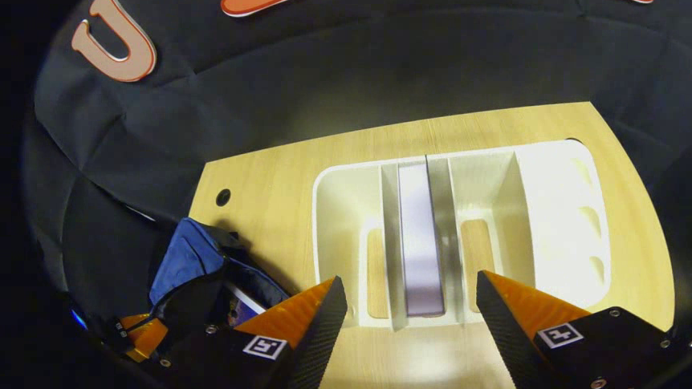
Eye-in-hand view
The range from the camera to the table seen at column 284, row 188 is 0.555 metres.
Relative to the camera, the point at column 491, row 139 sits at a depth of 0.440 metres.
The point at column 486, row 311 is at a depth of 0.109 metres.
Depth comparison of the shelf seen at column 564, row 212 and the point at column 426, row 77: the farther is the point at column 426, row 77.
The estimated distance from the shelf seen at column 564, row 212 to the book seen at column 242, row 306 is 0.511 metres.
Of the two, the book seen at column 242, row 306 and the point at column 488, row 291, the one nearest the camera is the point at column 488, row 291.
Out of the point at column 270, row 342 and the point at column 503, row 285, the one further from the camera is the point at column 503, row 285.
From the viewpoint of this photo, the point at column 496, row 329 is 0.091 metres away.
